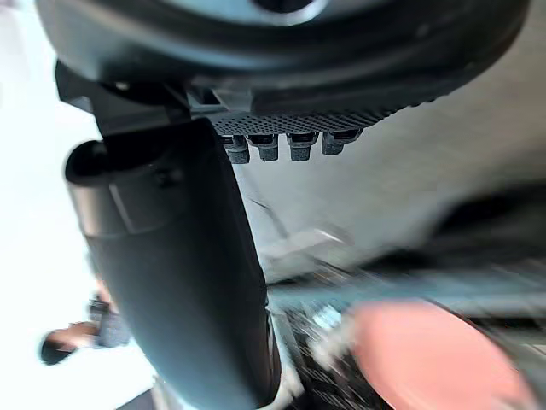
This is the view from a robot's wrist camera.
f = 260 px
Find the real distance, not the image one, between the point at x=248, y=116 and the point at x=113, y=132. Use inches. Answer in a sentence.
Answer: The point at x=248, y=116 and the point at x=113, y=132 sit about 1.3 inches from each other.
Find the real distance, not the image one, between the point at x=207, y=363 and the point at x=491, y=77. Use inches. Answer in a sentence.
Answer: The point at x=207, y=363 and the point at x=491, y=77 sit about 10.8 inches from each other.
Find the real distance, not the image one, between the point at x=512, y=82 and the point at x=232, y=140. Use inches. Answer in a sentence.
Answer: The point at x=512, y=82 and the point at x=232, y=140 sit about 9.0 inches from each other.
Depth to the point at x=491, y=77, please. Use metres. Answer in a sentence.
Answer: The z-distance from the camera to the point at x=491, y=77 is 0.203 metres.
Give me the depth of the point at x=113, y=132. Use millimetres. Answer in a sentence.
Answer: Looking through the camera, the point at x=113, y=132 is about 49 millimetres away.
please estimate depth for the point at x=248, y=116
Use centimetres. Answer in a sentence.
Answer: The point at x=248, y=116 sits 7.0 centimetres from the camera.
